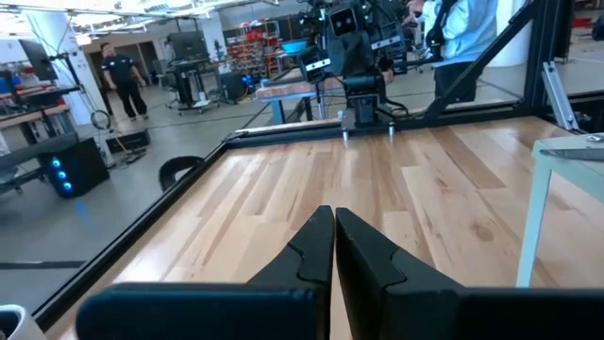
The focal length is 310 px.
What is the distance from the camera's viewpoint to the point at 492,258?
30.8 cm

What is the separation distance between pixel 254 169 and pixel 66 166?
11.200 ft

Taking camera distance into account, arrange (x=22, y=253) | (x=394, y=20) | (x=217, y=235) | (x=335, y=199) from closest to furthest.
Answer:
1. (x=217, y=235)
2. (x=335, y=199)
3. (x=394, y=20)
4. (x=22, y=253)

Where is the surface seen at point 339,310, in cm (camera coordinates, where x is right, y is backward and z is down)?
(3.3, -28.3, 12.8)

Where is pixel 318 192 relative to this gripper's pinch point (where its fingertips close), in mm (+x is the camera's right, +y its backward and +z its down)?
(13, -390, 13)

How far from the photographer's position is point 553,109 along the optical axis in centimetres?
59.7

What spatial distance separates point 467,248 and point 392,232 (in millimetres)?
83

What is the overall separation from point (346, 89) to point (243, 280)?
1.739 feet

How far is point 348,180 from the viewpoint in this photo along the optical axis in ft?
1.697

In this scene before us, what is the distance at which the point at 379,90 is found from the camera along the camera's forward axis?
712mm

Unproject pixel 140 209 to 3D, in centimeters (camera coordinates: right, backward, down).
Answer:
(-140.6, -260.8, 31.3)

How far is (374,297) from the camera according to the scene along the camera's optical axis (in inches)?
2.51

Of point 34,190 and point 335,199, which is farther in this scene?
point 34,190

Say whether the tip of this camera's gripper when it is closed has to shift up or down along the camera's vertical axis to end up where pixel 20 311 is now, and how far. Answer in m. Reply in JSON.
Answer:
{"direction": "down", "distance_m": 0.094}

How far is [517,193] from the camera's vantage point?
15.91 inches

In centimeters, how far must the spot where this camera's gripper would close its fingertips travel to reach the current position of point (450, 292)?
7.3

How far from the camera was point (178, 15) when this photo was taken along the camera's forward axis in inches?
168.40

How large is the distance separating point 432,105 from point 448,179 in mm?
292

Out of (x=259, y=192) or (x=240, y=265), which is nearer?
(x=240, y=265)

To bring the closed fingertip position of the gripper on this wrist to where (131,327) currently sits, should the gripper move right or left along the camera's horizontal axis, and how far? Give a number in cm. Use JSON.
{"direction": "left", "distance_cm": 3.1}

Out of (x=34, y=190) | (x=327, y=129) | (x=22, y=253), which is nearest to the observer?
(x=327, y=129)

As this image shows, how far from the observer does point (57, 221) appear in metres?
2.675

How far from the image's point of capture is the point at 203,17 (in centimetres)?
437.3

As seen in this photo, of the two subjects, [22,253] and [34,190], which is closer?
[22,253]

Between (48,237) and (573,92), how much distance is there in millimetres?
3248

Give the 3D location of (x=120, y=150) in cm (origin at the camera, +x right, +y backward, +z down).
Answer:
(-263.6, -435.5, -31.6)

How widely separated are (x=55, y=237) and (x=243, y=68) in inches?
126.72
